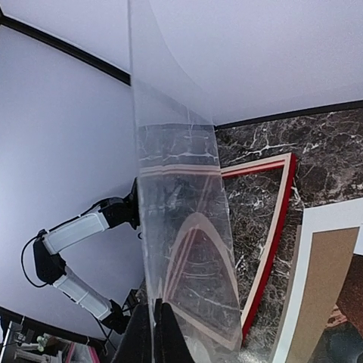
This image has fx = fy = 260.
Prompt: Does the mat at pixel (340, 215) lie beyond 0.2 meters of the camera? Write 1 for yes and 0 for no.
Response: 1

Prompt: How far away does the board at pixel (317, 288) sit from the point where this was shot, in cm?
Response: 37.0

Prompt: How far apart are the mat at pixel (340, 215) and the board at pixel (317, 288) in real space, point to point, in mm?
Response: 128

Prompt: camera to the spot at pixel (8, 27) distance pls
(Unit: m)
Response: 0.690

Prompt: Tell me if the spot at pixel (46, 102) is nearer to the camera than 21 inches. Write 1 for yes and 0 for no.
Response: 0

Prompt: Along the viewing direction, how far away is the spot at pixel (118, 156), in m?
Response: 0.908

